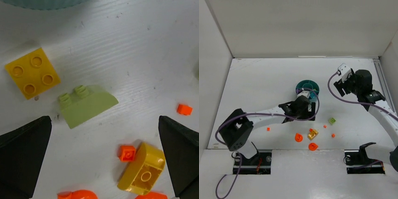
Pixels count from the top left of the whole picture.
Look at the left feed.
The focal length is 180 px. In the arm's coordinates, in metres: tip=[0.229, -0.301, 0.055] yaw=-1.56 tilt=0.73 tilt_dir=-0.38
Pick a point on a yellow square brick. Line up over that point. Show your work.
Yellow square brick: at (32, 73)
Where the gripper would land: (100, 116)
Gap right in the picture: about -0.052 m
Gap up in the picture: about 0.039 m
Picture right, in the arm's axes = (cos(yaw), sin(yaw)) = (cos(-1.56), sin(-1.56)) = (0.011, -1.000)
Picture up, in the arm's axes = (-sin(yaw), cos(yaw)) = (1.000, 0.011)
Move = gap right * picture right + gap up * picture up = -0.052 * (0.011, -1.000) + 0.039 * (1.000, 0.011) = (0.038, 0.052) m
New position = tip + move = (0.229, -0.301) + (0.038, 0.052) = (0.267, -0.249) m
Distance to move = sqrt(0.038^2 + 0.052^2) = 0.064 m
Already lined up (within 0.02 m)? 0.064 >= 0.02, so no
